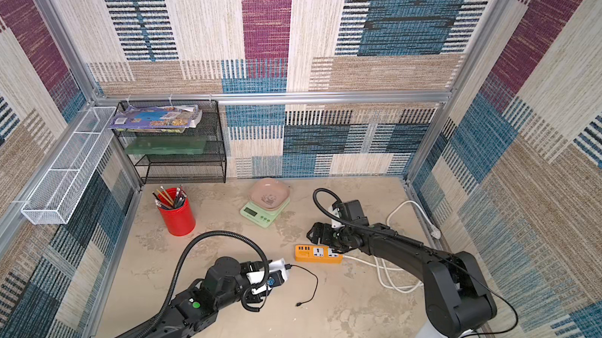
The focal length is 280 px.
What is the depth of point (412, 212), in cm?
112.7
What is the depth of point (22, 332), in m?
0.67
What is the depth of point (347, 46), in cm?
85.0
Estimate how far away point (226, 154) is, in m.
1.16
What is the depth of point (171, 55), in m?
0.85
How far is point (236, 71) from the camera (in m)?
0.90
